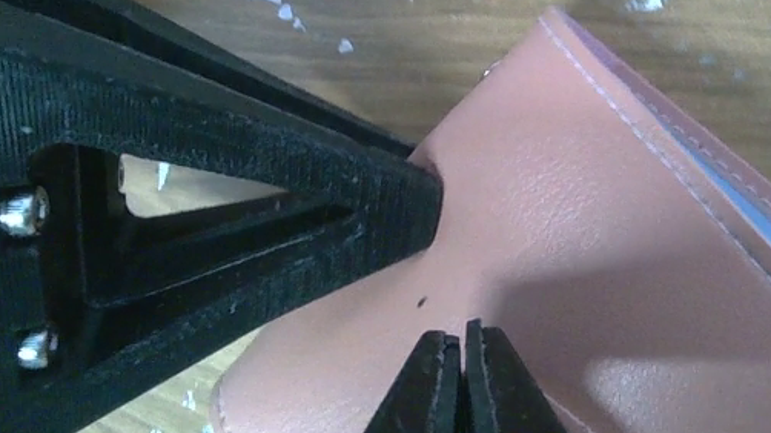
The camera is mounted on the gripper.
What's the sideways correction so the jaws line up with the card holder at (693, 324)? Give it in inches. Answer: 1.2 inches to the right
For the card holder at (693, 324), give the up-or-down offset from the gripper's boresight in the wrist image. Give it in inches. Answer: 0.6 inches up
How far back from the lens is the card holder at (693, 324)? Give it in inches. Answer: 3.3 inches
